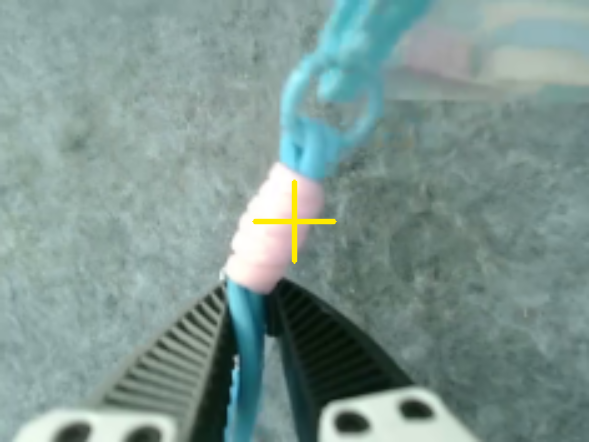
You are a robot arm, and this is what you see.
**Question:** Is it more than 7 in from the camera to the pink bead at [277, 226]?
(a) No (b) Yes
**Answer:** a

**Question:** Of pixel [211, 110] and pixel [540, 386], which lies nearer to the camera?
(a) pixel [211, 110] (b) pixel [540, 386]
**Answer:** b

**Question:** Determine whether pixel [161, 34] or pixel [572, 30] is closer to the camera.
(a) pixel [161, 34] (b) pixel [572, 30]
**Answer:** b

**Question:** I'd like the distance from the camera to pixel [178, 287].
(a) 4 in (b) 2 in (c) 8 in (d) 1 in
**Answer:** c

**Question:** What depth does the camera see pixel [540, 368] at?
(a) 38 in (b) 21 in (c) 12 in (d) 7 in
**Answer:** d

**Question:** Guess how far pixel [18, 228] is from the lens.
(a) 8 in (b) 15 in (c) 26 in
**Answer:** a

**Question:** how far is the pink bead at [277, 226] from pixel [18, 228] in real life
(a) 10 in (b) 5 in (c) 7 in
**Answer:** c

